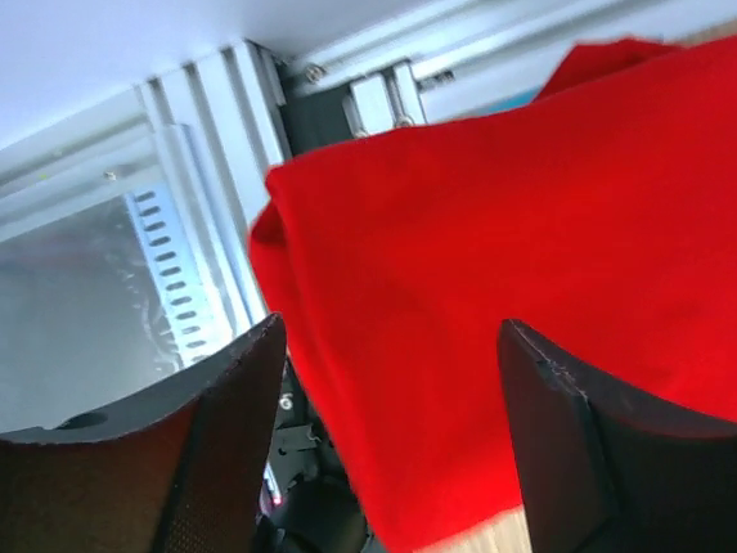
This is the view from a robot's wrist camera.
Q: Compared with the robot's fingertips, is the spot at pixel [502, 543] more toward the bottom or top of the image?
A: Bottom
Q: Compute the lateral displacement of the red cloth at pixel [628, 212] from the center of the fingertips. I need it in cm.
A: Right by 11.5 cm
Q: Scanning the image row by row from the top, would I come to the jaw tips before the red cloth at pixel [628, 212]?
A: No
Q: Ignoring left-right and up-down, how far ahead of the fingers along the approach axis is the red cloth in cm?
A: Roughly 10.2 cm
